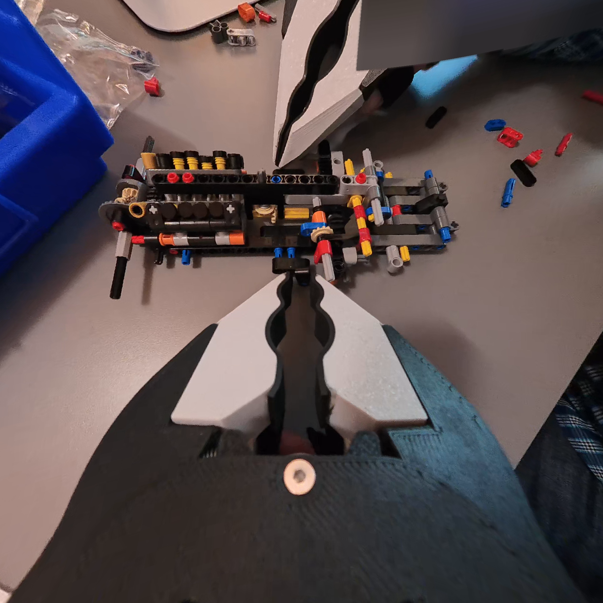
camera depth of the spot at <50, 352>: 0.14m
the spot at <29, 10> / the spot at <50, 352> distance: 0.27m
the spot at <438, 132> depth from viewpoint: 0.20m
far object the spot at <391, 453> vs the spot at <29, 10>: the spot at <29, 10>
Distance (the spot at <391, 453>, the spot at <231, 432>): 0.04m
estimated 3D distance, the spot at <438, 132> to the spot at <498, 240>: 0.10m
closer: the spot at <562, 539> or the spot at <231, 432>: the spot at <231, 432>
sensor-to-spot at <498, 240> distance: 0.18m
